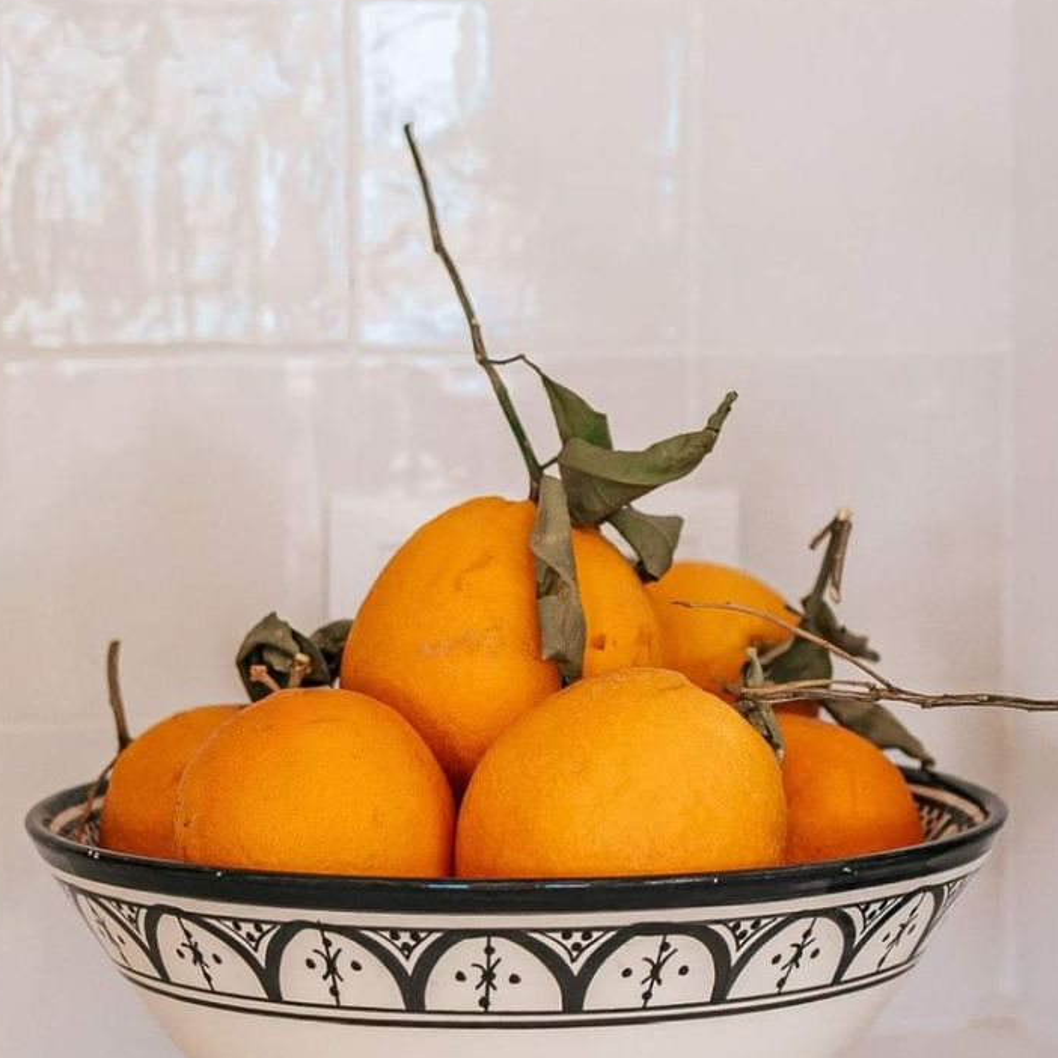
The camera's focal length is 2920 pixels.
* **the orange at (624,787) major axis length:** 9.1 centimeters
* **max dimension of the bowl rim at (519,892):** 26.2 centimeters
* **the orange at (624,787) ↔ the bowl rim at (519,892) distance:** 4.4 centimeters
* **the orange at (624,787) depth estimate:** 83.6 centimeters
